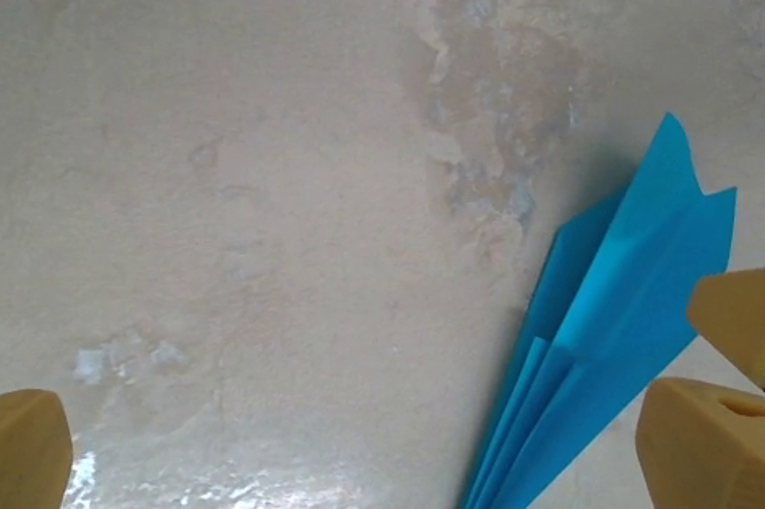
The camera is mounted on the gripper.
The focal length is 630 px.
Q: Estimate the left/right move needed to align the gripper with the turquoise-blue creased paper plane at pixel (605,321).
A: Right by 10.6 centimeters
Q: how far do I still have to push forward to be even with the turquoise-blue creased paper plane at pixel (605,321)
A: 13.9 centimeters
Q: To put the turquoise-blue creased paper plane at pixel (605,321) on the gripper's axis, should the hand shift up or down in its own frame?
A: Down
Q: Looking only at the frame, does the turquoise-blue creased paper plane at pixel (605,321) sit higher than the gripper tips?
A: Yes
